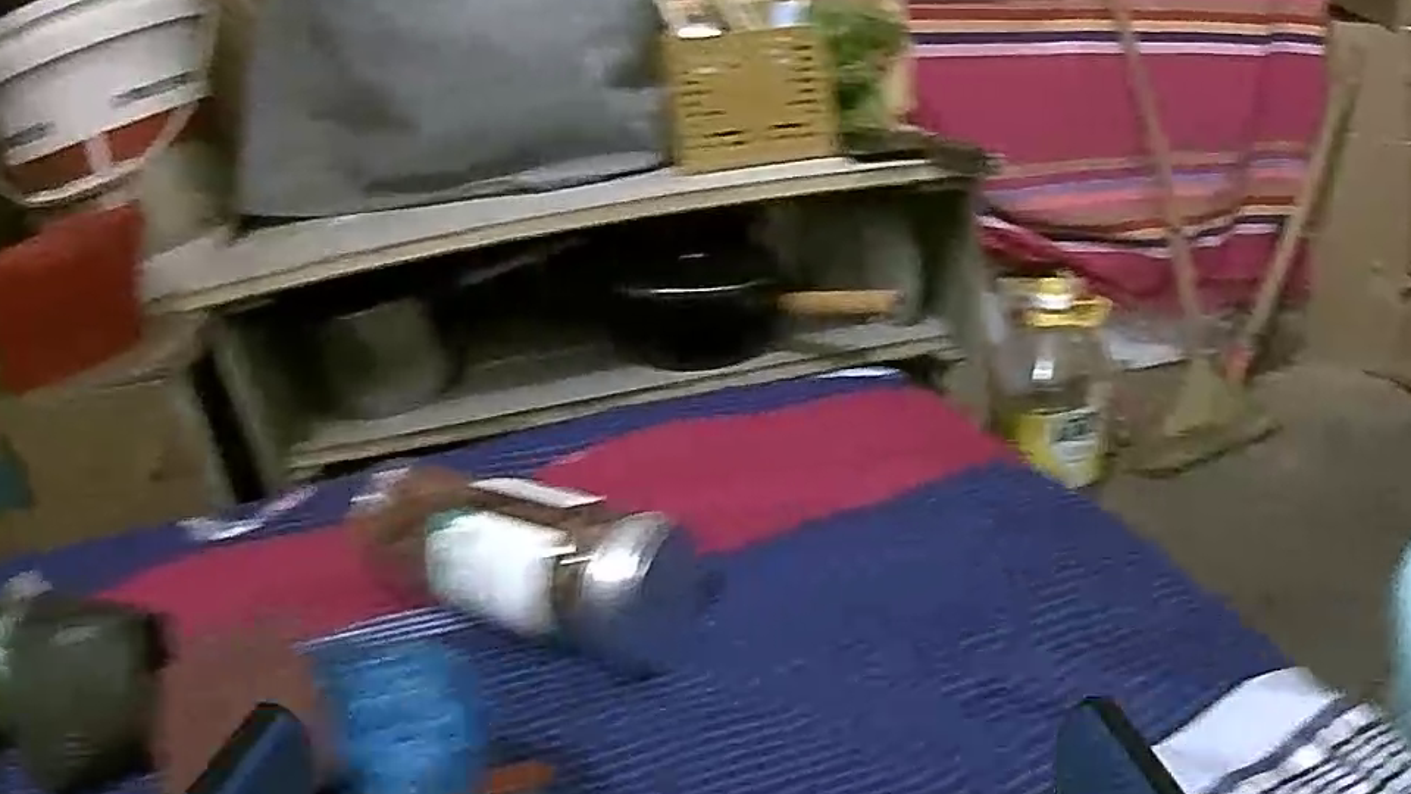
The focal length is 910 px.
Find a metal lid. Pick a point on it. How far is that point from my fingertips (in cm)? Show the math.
Where the fingertips would meet: at (676, 697), depth ≈ 13.1 cm
Metal lid: at (641, 580), depth ≈ 31.3 cm
Ahead = object depth − fingertip depth = 31.3 − 13.1 = 18.2 cm
Right of the fingertips ≈ -1.2 cm
Down from the fingertips ≈ 0.7 cm
Straight-line distance = √(ahead² + right² + down²) = √(18.2² + (-1.2)² + 0.7²) = 18.3 cm
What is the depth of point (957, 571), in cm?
35.1
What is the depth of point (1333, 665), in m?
0.88
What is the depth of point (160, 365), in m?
0.67
